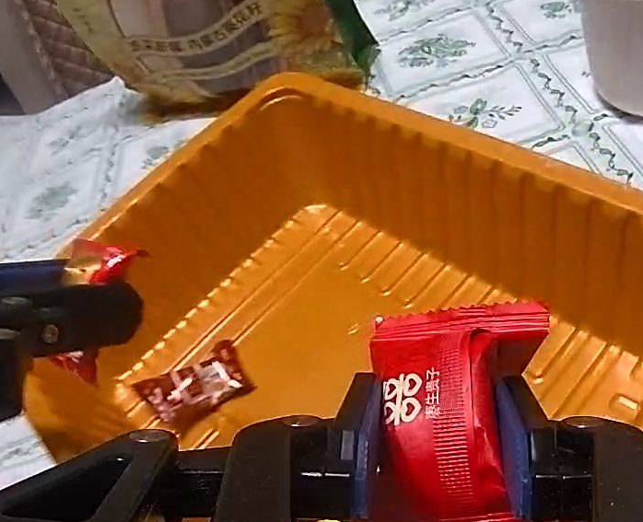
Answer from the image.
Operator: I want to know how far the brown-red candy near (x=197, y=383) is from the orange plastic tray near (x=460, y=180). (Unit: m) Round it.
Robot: 0.15
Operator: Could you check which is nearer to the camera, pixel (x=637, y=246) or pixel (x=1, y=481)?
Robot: pixel (x=637, y=246)
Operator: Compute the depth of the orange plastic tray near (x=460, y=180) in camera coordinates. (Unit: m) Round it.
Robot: 0.29
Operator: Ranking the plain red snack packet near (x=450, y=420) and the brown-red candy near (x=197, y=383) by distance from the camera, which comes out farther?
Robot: brown-red candy
